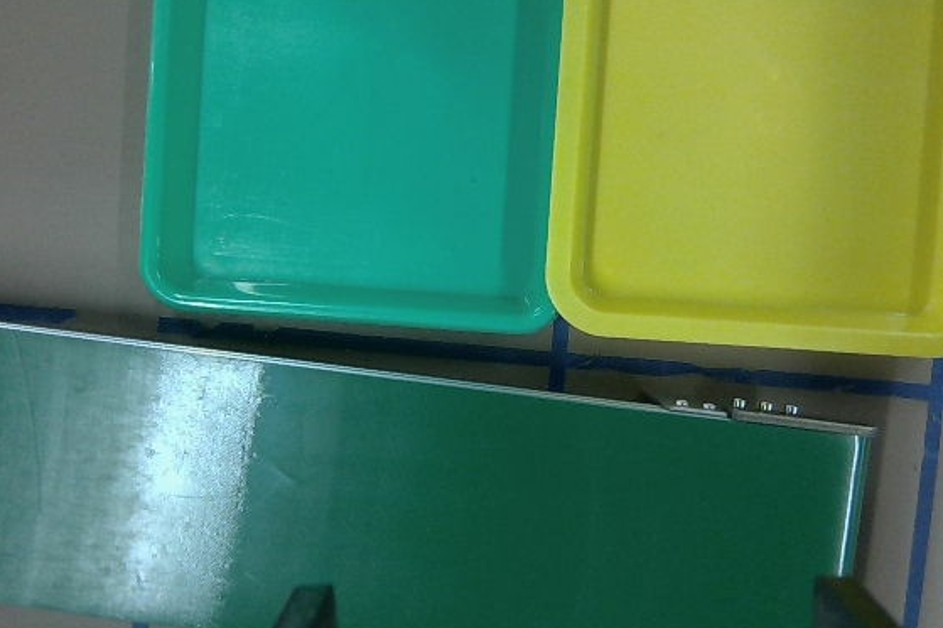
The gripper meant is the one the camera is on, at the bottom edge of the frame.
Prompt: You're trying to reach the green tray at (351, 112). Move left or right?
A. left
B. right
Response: A

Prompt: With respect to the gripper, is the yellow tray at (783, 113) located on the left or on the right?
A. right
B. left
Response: A

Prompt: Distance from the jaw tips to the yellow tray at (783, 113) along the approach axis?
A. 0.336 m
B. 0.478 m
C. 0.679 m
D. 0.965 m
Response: A

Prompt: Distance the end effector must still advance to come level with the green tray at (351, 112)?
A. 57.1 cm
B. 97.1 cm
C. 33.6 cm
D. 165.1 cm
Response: C

